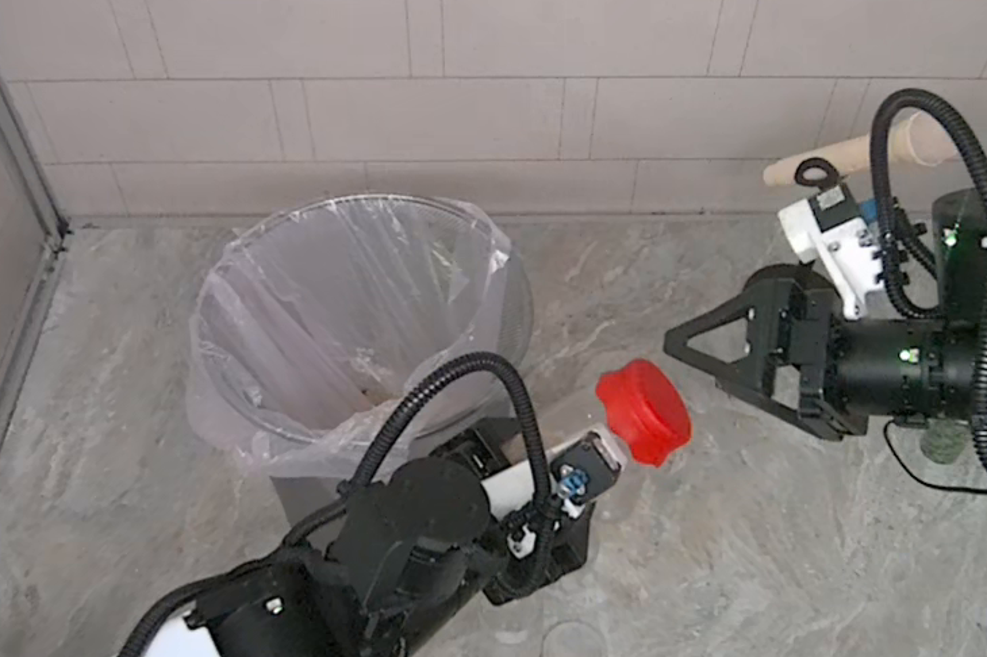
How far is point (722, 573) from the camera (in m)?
0.94
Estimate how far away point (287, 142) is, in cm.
117.7
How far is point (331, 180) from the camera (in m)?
1.22
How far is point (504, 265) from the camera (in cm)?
81.6
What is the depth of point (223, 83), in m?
1.12
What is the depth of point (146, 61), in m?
1.08
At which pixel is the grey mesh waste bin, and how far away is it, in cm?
(313, 322), 89.5 cm
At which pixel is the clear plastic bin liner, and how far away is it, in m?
(310, 322), 0.889 m
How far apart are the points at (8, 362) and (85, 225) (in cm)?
19.9
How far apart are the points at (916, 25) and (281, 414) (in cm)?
78.9
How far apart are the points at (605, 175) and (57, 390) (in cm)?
67.1
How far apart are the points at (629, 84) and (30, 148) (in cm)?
69.8
